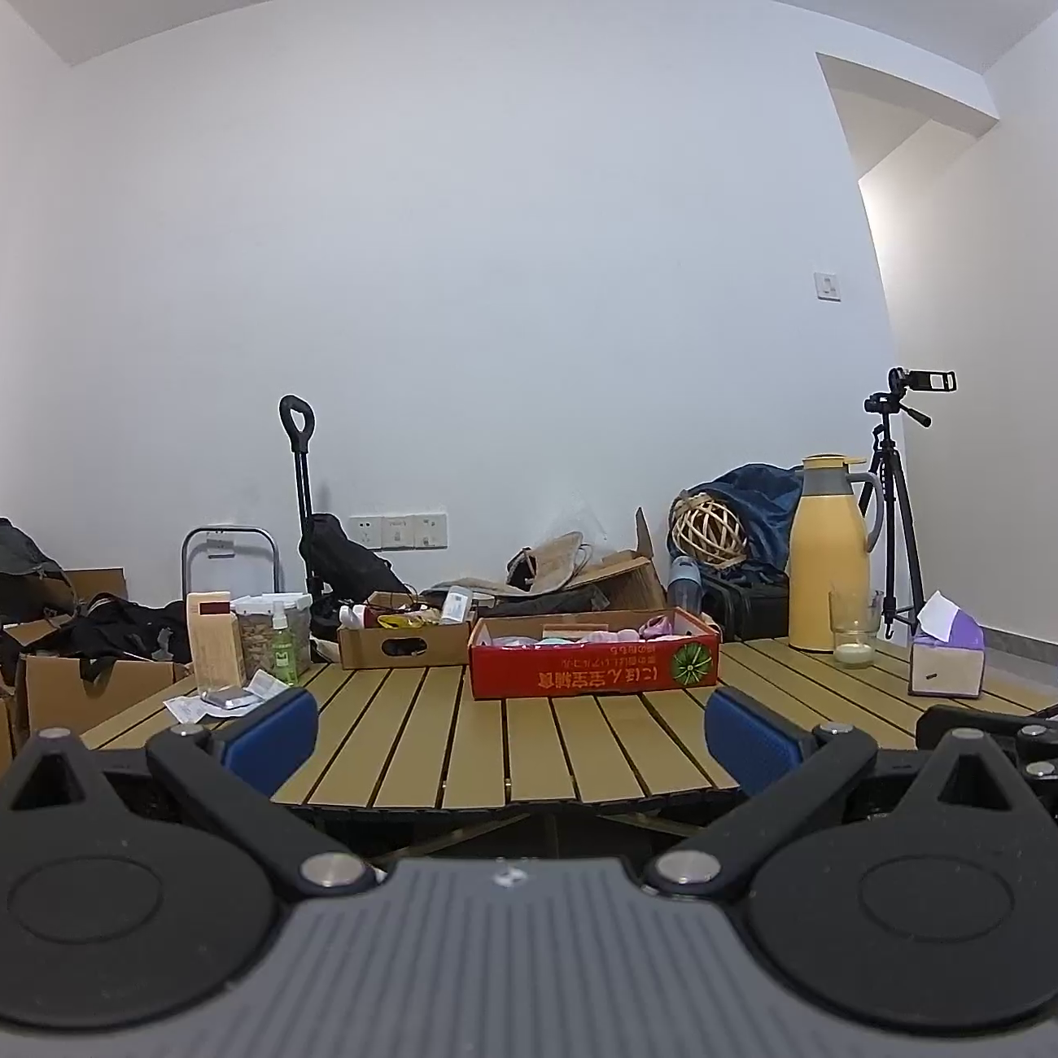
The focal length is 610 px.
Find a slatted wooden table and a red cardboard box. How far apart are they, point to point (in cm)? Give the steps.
Slatted wooden table: pixel (434, 732), depth ≈ 64.7 cm
Red cardboard box: pixel (592, 666), depth ≈ 75.2 cm
Gap across the image ≈ 19.5 cm
Depth gap = 75.2 − 64.7 = 10.5 cm
Distance = √(gap across the image² + depth gap²) = √(19.5² + 10.5²) = 22.1 cm
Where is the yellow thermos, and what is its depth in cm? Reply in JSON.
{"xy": [828, 554], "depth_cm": 83.5}
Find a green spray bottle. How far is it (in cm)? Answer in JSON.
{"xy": [284, 642], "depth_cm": 84.6}
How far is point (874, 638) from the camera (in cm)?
74.6
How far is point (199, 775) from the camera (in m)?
0.077
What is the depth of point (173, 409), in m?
1.483
